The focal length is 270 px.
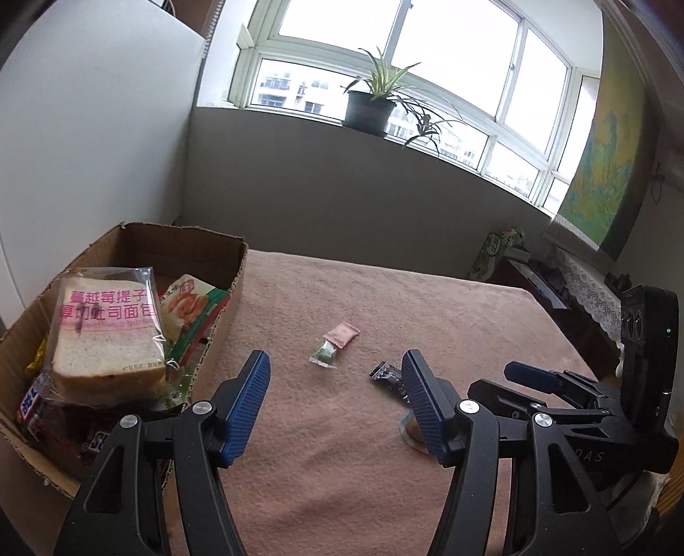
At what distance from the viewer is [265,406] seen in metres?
0.18

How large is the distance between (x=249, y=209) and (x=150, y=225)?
0.53 metres

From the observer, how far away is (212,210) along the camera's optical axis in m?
0.71

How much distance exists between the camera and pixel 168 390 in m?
0.14

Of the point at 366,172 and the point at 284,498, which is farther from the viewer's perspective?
the point at 366,172

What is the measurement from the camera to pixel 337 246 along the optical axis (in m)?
0.87

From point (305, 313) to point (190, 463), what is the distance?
23.9 cm

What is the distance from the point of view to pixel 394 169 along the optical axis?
759 millimetres

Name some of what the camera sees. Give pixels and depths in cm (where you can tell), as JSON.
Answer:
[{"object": "green clear-wrapped candy", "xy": [324, 355]}, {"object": "black wrapped candy", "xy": [386, 375], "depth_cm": 23.9}, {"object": "green box", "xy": [495, 253], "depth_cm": 93.8}, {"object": "pink sachet", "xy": [341, 333], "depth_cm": 26.5}, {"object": "bagged bread slice", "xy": [105, 331]}, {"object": "potted plant", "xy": [371, 105], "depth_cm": 64.2}]

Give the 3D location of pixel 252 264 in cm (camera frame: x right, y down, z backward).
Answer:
(-11.5, -1.8, -33.3)

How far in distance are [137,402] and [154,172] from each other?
20.32 inches

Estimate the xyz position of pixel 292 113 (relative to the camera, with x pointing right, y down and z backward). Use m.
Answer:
(-0.262, -0.886, -1.233)

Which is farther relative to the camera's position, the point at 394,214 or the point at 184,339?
the point at 394,214

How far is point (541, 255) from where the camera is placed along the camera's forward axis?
111.4cm

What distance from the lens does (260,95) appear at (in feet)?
3.77

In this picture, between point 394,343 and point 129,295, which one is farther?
point 394,343

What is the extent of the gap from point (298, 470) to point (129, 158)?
509 mm

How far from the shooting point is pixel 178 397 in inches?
5.56
